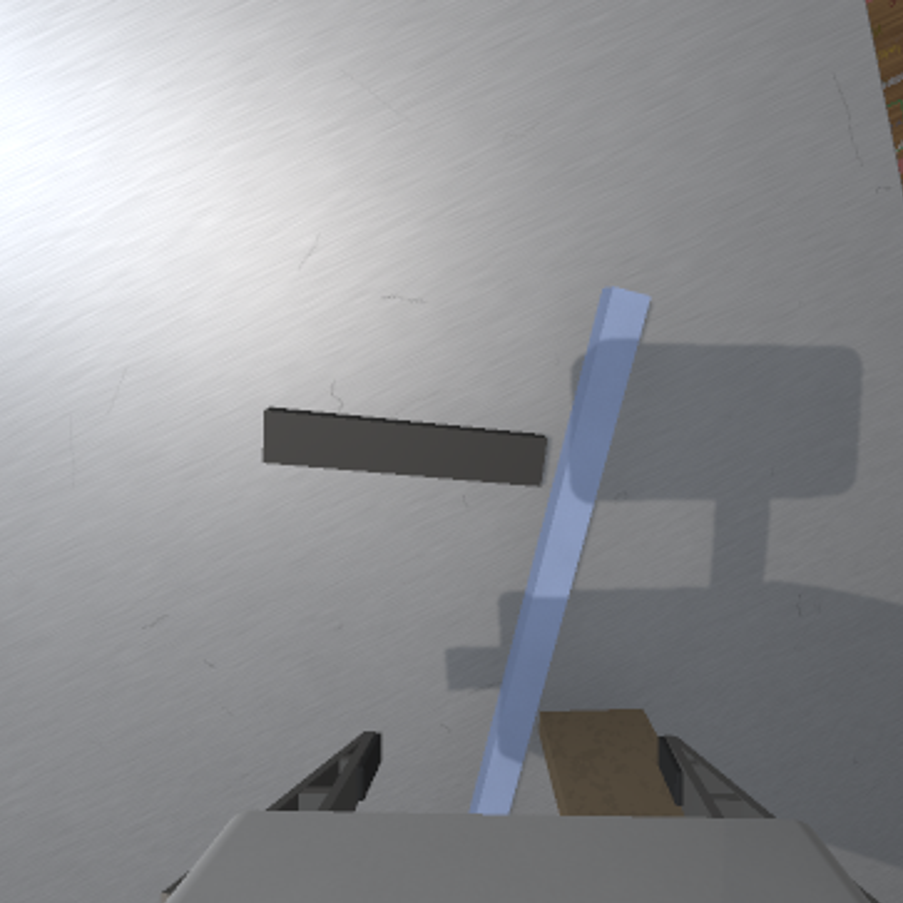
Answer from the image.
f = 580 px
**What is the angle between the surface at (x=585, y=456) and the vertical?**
about 89°

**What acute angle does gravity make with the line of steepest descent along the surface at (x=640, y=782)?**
about 0°

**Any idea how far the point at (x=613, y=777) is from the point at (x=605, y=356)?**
about 152mm

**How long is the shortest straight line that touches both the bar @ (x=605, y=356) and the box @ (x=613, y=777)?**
about 6mm

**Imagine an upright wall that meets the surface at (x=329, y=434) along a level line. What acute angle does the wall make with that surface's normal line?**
about 0°

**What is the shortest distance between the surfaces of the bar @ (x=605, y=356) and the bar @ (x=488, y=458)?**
about 6mm

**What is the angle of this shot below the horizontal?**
about 77°

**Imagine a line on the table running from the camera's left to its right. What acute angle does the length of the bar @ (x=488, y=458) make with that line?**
about 6°

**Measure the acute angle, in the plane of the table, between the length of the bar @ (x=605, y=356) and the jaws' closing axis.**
about 77°

